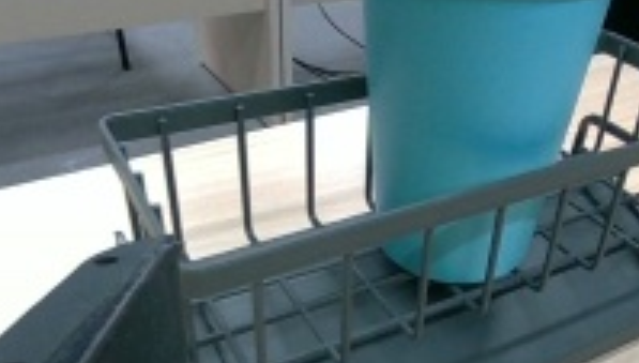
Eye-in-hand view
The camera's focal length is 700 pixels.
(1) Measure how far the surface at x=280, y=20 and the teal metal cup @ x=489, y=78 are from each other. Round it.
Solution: 64 in.
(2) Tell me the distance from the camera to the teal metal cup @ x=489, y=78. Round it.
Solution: 8 in.
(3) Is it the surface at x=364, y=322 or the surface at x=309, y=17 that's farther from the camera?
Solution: The surface at x=309, y=17.
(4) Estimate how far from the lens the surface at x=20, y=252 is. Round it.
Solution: 14 in.
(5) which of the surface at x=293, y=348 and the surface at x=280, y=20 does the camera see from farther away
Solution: The surface at x=280, y=20.
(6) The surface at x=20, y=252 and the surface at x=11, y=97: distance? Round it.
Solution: 76 in.
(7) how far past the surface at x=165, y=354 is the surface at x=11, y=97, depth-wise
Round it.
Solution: 80 in.
